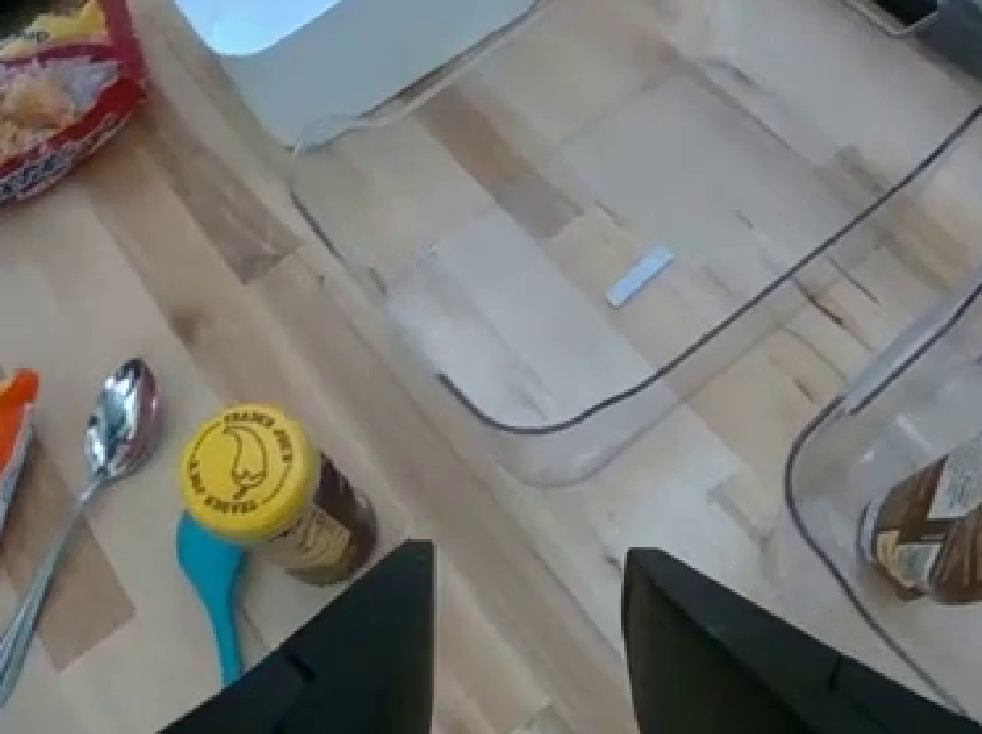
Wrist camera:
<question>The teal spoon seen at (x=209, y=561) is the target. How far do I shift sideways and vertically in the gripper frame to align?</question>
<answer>4.9 in left, 5.3 in down</answer>
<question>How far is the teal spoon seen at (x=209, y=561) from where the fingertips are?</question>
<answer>About 12.2 in</answer>
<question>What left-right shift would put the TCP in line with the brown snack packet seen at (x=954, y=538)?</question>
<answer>6.3 in right</answer>
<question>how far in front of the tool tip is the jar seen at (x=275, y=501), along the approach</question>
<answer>About 6.8 in</answer>
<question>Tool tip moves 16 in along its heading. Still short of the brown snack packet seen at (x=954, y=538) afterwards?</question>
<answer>Nope</answer>
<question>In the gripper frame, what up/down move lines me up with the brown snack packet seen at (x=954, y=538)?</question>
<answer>3.1 in down</answer>
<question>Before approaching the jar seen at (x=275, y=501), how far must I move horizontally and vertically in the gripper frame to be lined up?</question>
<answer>2.9 in left, 2.7 in down</answer>
